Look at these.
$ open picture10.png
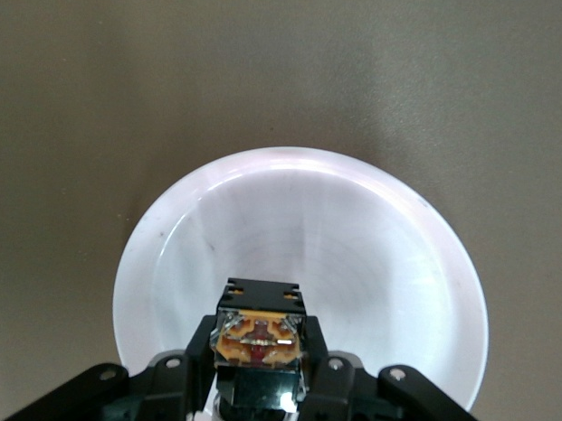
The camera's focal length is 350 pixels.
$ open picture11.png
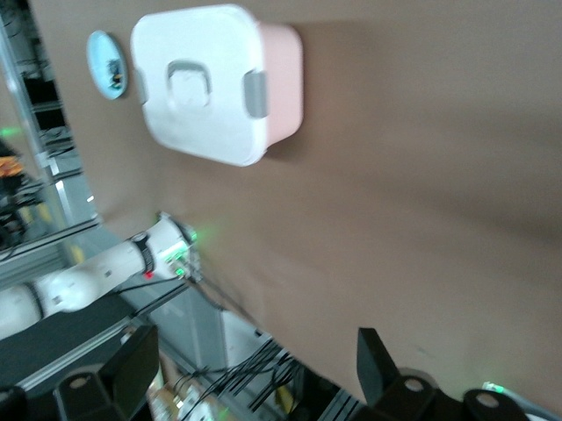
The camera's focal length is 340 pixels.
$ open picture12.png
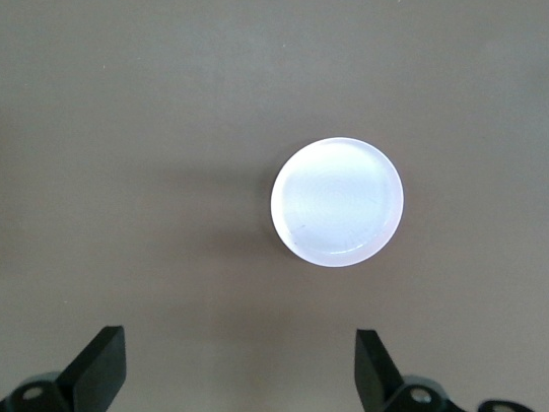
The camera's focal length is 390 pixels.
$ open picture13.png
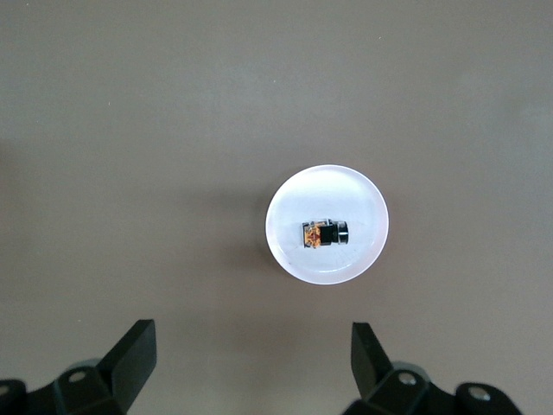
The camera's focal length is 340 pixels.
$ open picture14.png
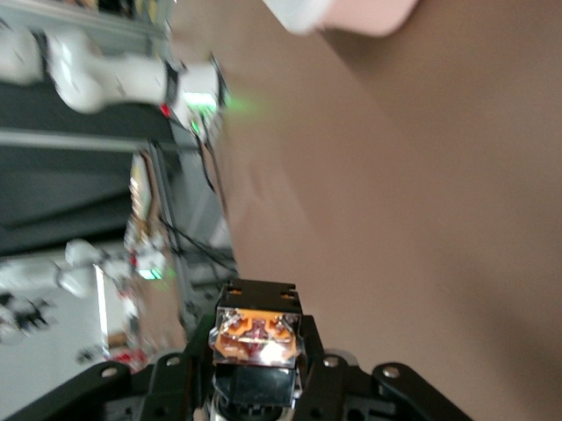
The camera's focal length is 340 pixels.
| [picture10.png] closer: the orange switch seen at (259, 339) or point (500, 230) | the orange switch seen at (259, 339) |
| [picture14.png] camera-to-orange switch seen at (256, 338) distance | 12.8 centimeters |
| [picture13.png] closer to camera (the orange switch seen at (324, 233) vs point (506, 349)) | the orange switch seen at (324, 233) |
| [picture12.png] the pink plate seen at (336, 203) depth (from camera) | 56.5 centimeters |
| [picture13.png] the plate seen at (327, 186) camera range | 50.6 centimeters |
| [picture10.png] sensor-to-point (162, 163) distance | 18.7 centimeters |
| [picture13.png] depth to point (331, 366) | 57.0 centimeters |
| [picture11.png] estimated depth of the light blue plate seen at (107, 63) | 100.4 centimeters |
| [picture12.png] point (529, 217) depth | 58.4 centimeters |
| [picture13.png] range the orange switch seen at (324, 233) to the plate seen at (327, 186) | 7.2 centimeters |
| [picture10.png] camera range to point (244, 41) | 16.9 centimeters |
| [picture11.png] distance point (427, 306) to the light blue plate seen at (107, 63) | 107.1 centimeters |
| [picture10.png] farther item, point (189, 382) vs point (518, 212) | point (518, 212) |
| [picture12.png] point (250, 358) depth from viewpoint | 62.4 centimeters |
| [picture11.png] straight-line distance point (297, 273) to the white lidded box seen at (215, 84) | 47.1 centimeters |
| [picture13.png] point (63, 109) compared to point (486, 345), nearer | point (63, 109) |
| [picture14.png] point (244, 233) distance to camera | 85.9 centimeters |
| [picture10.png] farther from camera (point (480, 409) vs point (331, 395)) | point (480, 409) |
